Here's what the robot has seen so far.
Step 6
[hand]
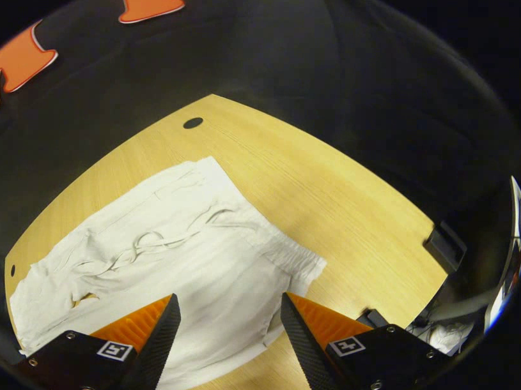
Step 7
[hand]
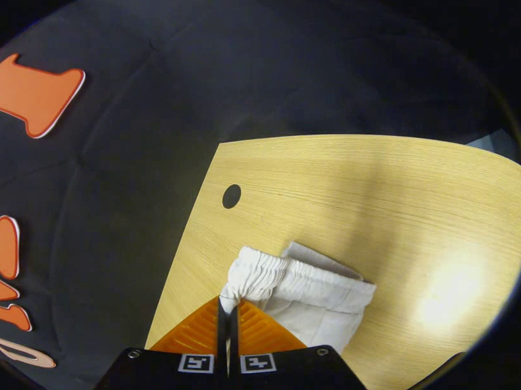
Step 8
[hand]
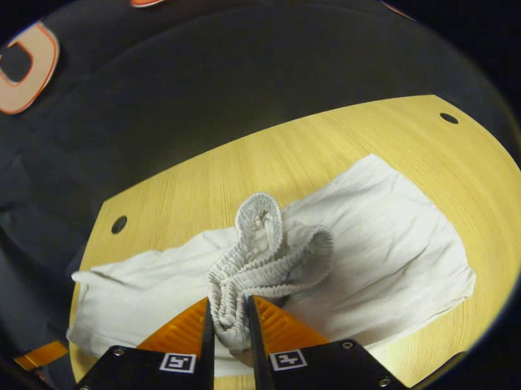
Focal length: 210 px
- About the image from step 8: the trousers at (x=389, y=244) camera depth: 16.2 cm
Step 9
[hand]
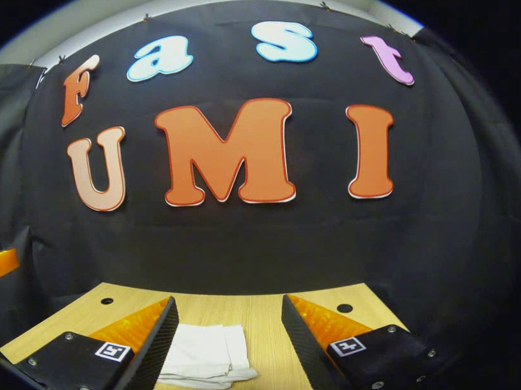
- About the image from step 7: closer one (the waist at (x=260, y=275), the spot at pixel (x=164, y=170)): the waist at (x=260, y=275)
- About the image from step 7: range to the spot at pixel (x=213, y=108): 48.1 cm
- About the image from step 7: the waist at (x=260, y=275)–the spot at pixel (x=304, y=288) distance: 5.3 cm
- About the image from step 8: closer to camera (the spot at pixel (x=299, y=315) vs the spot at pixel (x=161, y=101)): the spot at pixel (x=299, y=315)
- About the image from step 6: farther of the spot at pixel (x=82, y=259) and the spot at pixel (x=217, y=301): the spot at pixel (x=82, y=259)
